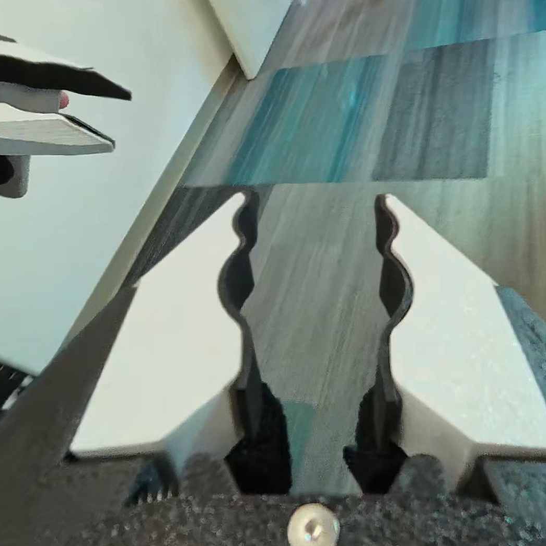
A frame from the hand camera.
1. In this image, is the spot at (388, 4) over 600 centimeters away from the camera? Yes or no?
no
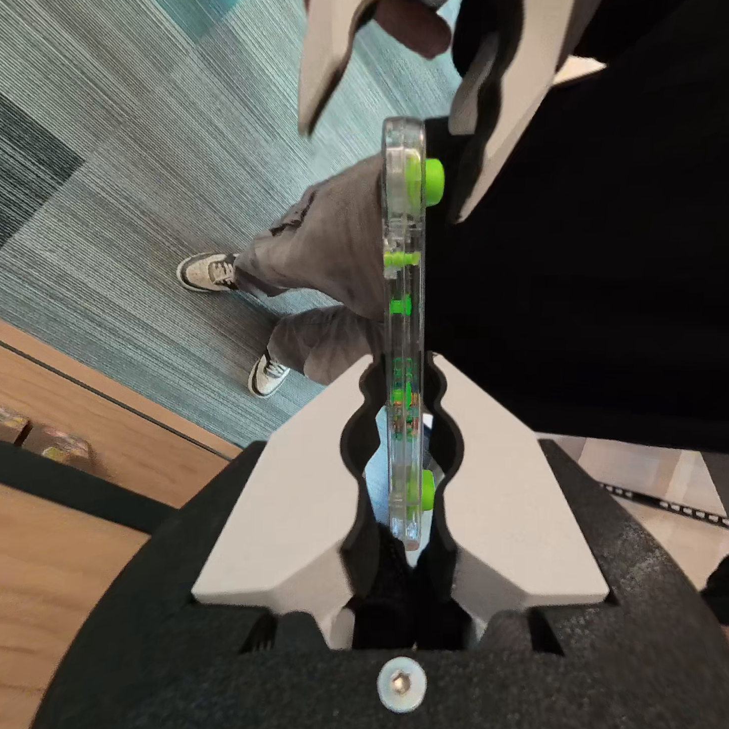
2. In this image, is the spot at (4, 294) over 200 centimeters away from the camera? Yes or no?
no
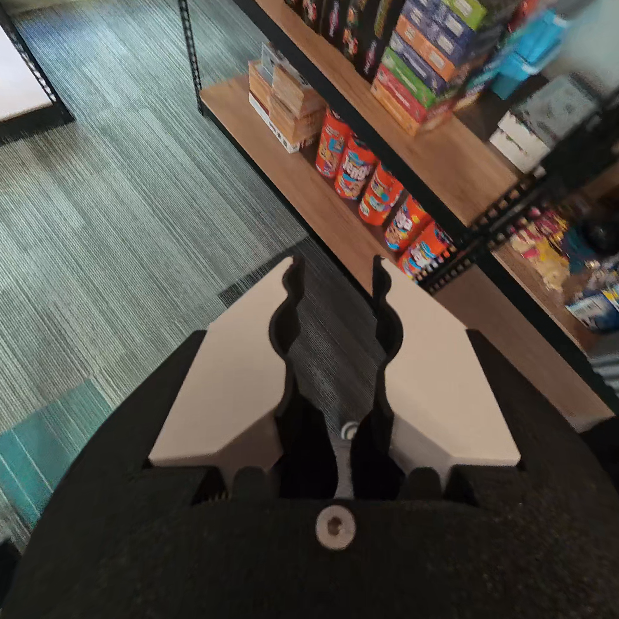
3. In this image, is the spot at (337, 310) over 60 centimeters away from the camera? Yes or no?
yes
